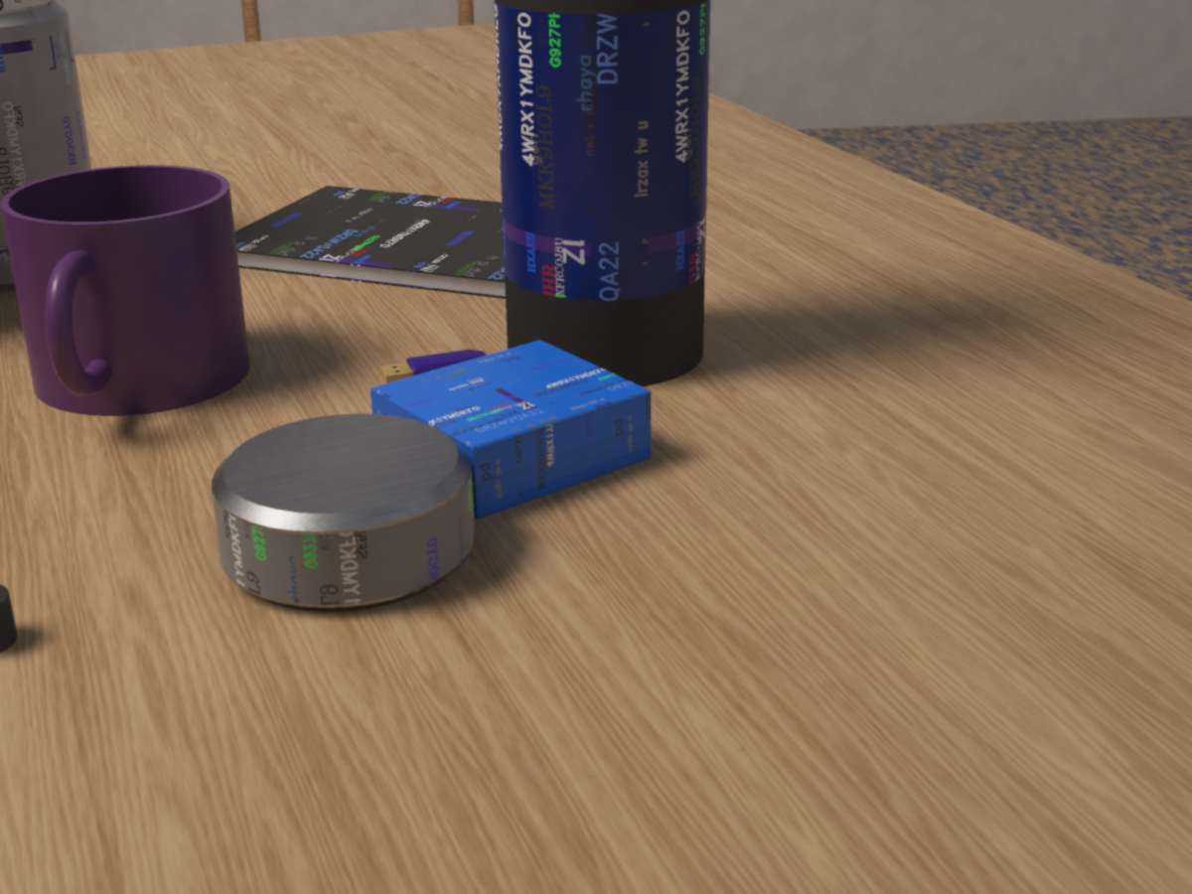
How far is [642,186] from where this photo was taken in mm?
614

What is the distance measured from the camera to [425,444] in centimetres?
51.6

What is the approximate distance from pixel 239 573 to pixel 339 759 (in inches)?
3.82

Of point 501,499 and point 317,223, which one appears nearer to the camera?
point 501,499

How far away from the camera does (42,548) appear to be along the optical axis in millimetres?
526

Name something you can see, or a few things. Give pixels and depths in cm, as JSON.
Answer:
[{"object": "can", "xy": [344, 512], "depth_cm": 47.1}, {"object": "book", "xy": [382, 240], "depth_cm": 81.3}]

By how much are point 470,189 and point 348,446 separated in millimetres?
454

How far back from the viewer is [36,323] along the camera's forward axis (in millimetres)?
623

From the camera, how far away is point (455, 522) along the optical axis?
0.495m

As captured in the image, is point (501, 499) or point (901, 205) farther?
point (901, 205)

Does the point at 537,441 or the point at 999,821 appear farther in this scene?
the point at 537,441

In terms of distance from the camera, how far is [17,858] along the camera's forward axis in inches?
14.93

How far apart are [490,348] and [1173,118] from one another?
3.970 m

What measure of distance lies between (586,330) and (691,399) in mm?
53

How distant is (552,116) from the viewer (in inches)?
23.80

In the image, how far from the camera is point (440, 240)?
812mm

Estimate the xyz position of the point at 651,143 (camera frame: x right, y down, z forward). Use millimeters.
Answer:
(22, -121, 608)

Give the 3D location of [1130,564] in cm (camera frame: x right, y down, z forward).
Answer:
(17.7, 3.9, 50.7)
